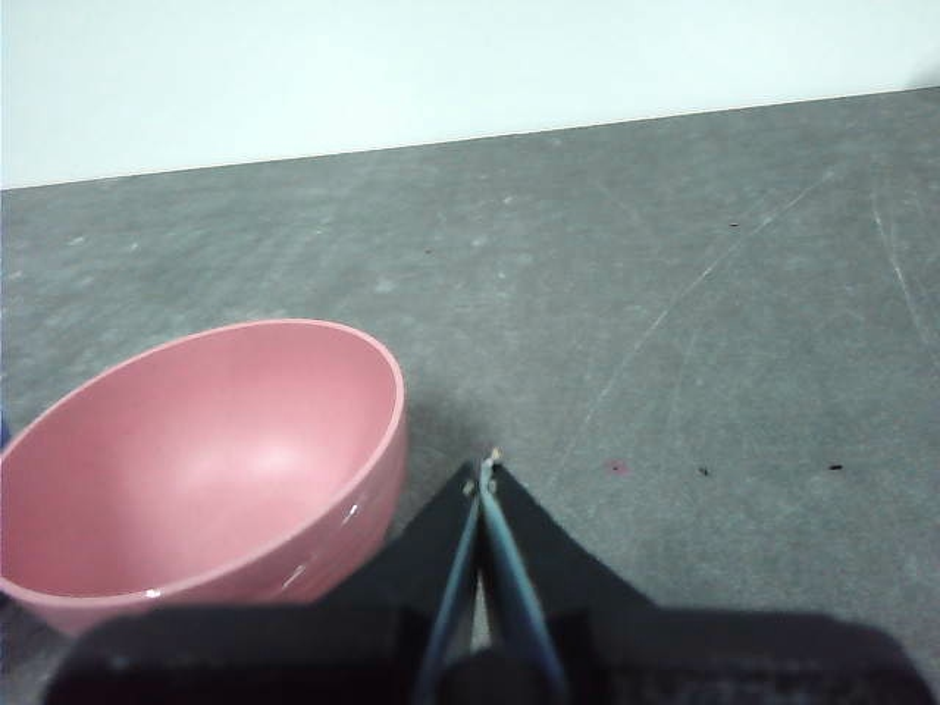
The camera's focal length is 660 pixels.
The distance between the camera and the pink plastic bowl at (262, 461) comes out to 29.0 cm.
